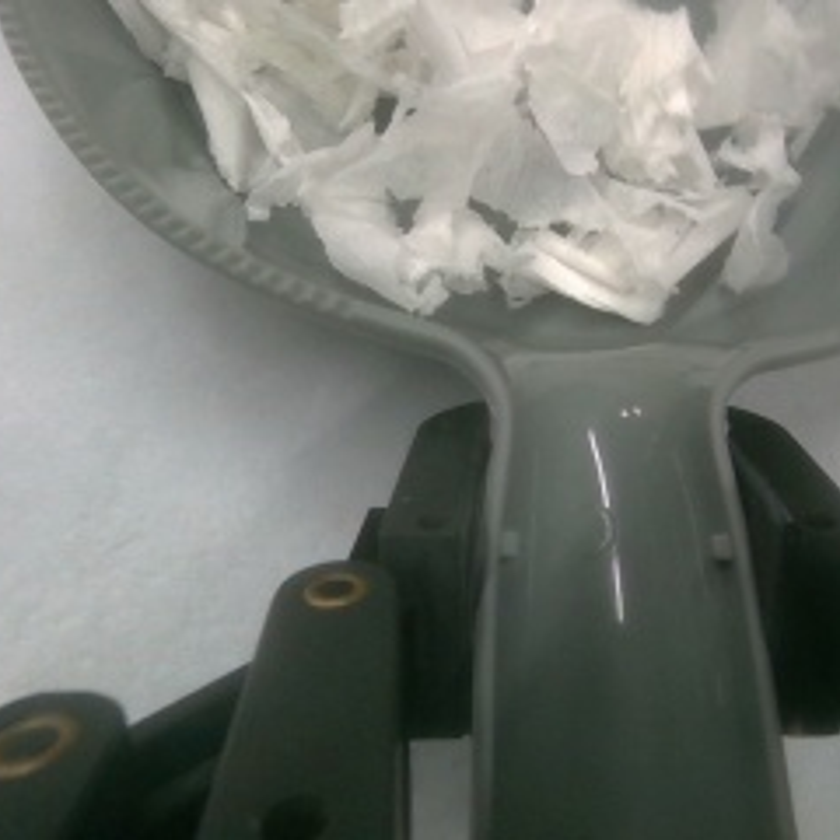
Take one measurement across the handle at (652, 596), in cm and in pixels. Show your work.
True span ≈ 2.8 cm
Edge pixels: (484, 596), (750, 596)
Span in pixels = 750 - 484 = 266 px
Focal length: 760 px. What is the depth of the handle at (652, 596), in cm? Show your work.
Depth = focal length · true span / span in pixels = 760 · 2.8 / 266 = 8.0 cm
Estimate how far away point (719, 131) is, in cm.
14.5
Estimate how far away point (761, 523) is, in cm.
8.2
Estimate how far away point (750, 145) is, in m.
0.14
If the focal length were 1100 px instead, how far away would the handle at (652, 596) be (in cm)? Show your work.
Depth = focal length · true span / span in pixels = 1100 · 2.8 / 266 = 11.6 cm
